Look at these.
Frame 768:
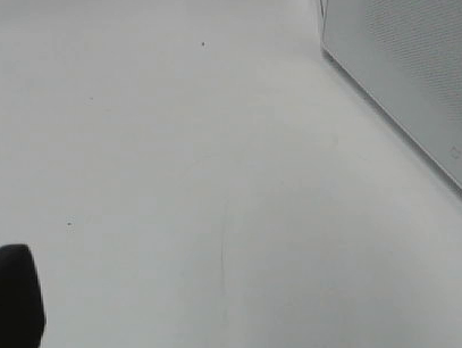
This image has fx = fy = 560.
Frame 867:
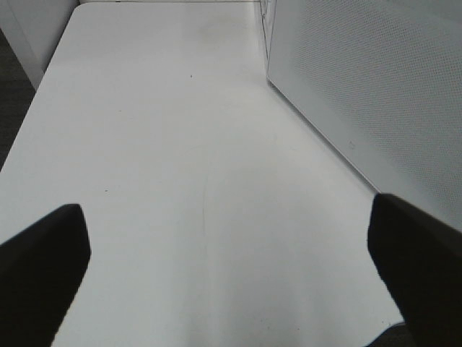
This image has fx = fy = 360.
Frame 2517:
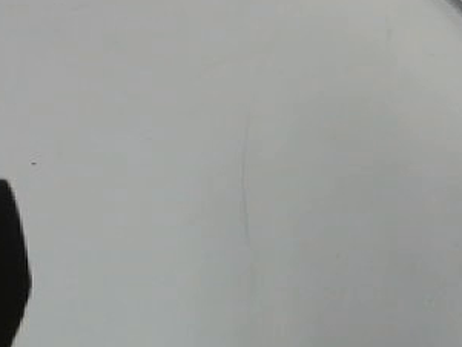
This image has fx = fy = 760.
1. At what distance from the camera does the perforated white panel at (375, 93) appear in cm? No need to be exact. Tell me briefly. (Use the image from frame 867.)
Close to 36 cm.
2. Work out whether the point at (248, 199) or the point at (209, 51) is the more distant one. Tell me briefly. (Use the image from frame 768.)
The point at (209, 51) is the more distant one.
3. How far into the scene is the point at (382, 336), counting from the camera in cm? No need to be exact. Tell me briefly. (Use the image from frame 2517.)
Roughly 36 cm from the viewpoint.
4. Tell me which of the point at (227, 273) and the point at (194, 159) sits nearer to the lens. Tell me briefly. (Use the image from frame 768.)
The point at (227, 273) is nearer.
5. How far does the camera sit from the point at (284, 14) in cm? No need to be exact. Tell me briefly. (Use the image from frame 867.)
Depth: 45 cm.
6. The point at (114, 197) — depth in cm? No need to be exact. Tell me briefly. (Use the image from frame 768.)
It's roughly 46 cm from the lens.
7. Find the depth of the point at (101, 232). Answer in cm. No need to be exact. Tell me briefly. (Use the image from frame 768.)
It's roughly 44 cm from the lens.
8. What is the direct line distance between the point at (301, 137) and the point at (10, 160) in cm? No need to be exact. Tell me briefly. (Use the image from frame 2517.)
I'd say 16 cm.
